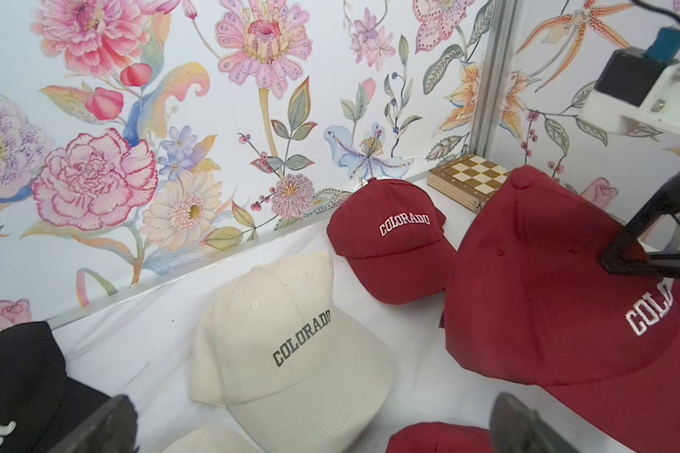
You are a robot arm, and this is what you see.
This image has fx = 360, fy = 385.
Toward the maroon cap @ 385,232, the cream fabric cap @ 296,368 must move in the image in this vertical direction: up.
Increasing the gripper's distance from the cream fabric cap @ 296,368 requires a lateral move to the right.
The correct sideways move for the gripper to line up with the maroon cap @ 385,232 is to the right.
